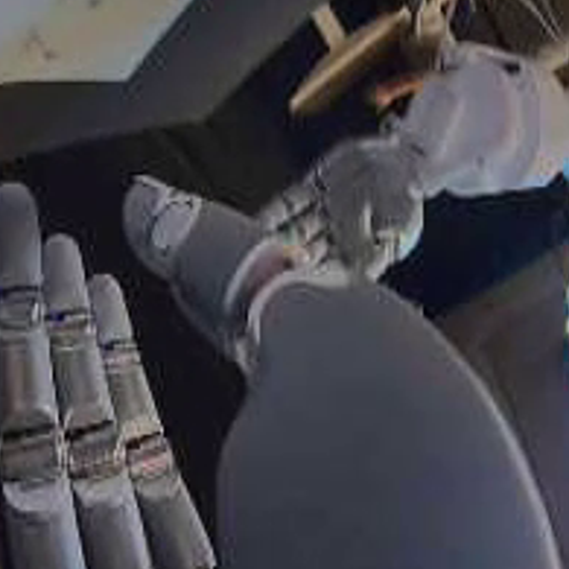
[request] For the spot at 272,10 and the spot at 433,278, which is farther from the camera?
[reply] the spot at 433,278
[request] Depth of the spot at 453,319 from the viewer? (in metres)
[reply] 2.83 metres
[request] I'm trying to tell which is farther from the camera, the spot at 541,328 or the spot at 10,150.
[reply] the spot at 541,328
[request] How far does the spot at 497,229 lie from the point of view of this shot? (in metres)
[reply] 2.67 metres
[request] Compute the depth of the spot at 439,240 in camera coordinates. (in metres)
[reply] 2.76 metres
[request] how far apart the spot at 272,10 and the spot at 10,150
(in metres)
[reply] 0.38 metres
